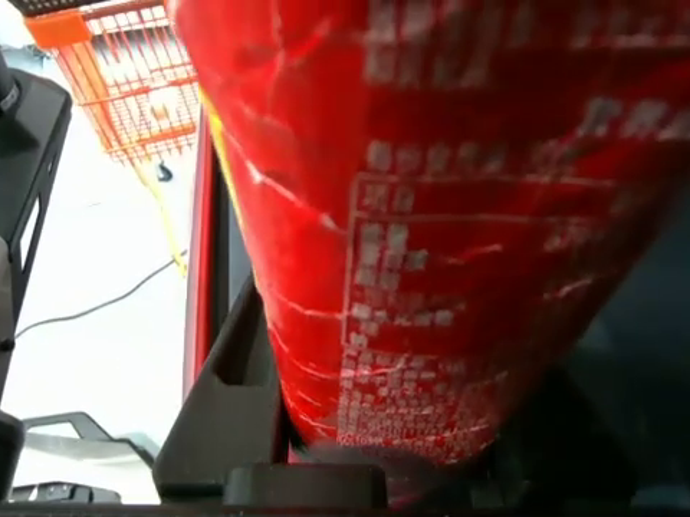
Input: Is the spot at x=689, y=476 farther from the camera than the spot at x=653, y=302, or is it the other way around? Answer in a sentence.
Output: I think the spot at x=653, y=302.
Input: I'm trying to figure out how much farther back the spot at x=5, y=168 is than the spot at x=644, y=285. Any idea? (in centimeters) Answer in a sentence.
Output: It's 18.8 centimeters farther away.
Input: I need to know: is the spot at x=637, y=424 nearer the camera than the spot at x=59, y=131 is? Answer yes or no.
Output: Yes.
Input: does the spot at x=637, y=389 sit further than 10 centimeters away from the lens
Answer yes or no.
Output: Yes.
